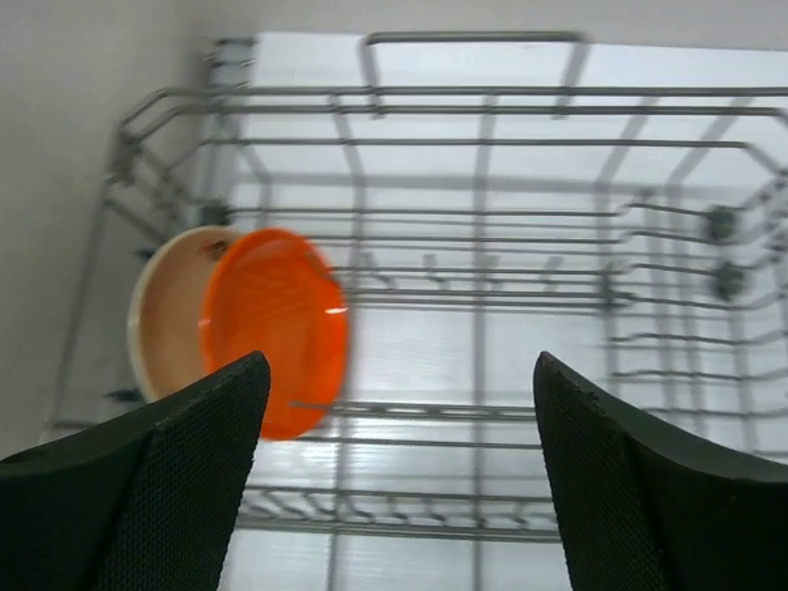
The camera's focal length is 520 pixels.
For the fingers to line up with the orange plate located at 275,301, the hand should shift 4 in to the left.
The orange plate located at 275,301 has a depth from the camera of 15 in.
